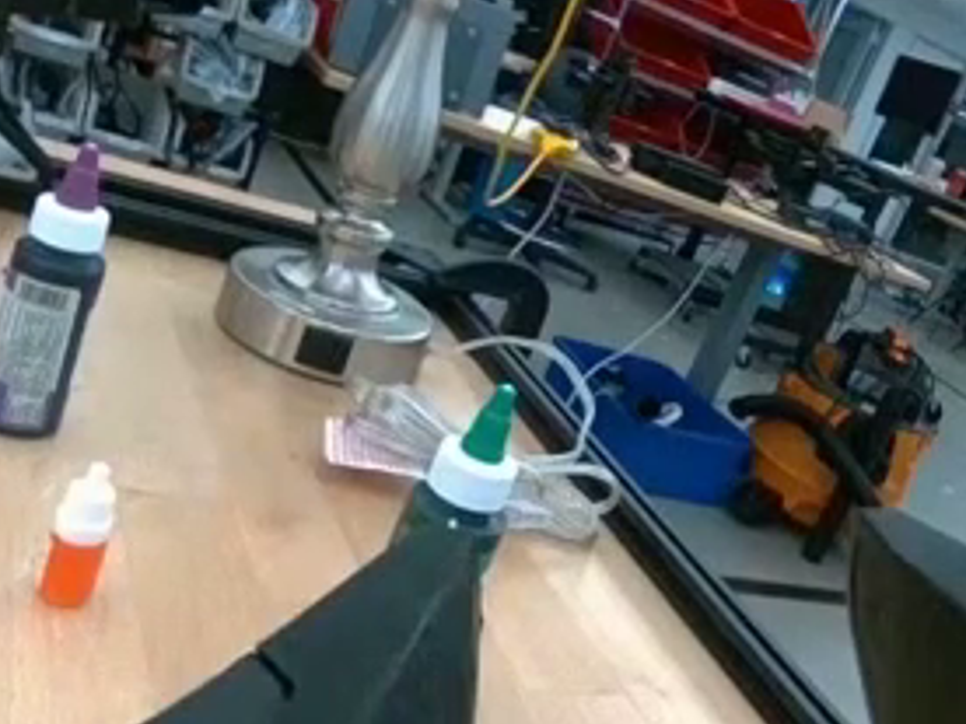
Prompt: Which of these two is further from the camera: the purple-capped bottle at pixel column 50, row 285, the orange bottle at pixel column 89, row 498?
Response: purple-capped bottle

Prompt: From end to end, how long is the purple-capped bottle at pixel column 50, row 285 in inches? A rough figure will do. Just the number.
Response: 5

Prompt: Let me know whether the purple-capped bottle at pixel column 50, row 285 exceeds 3in in width.
Response: No.

Prompt: Say how far the orange bottle at pixel column 89, row 498 is from the purple-capped bottle at pixel column 50, row 285. Give it in inches. A rough figure will do. Just the number.
Response: 4

